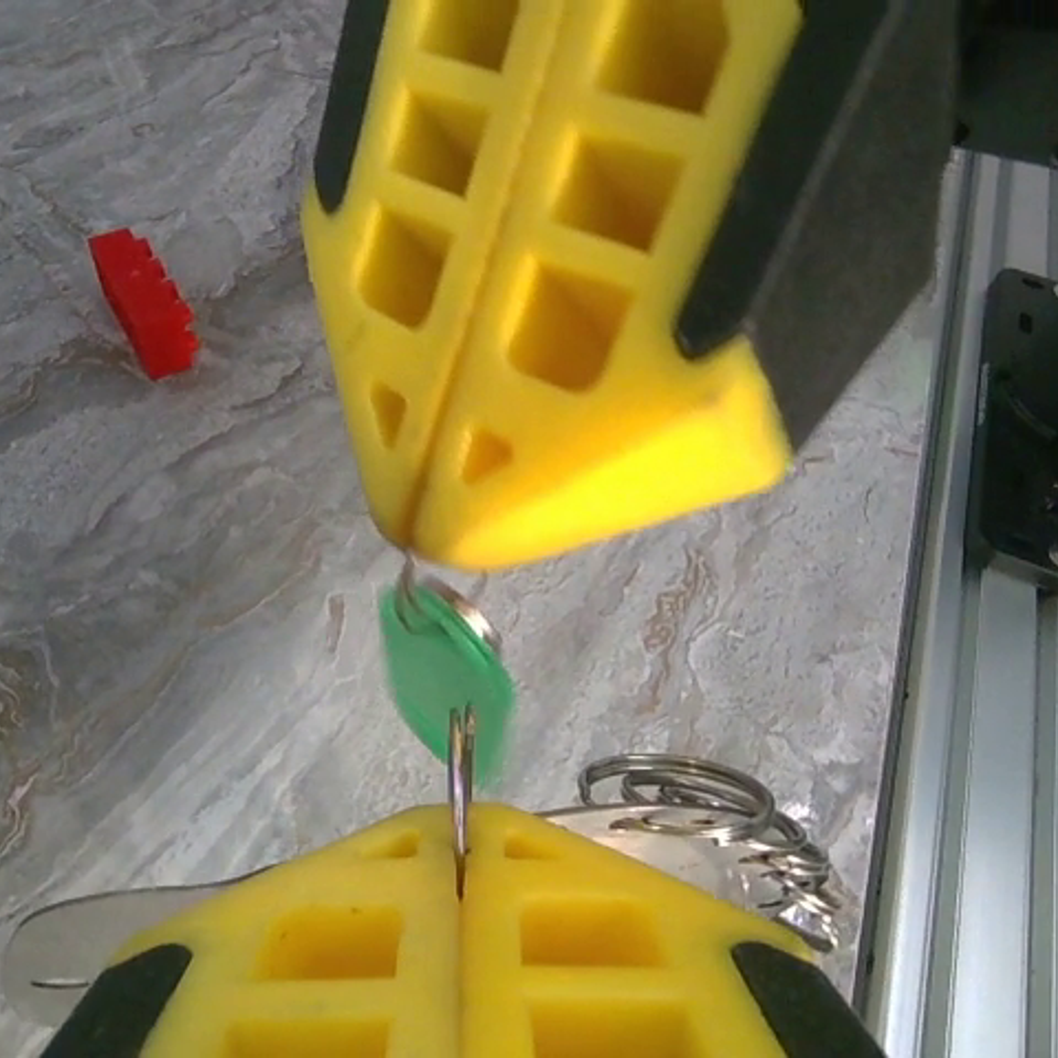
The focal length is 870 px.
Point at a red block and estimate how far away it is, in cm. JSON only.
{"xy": [155, 318], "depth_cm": 35.5}
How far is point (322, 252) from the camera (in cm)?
9.0
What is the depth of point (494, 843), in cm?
8.1
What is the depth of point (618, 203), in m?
0.078
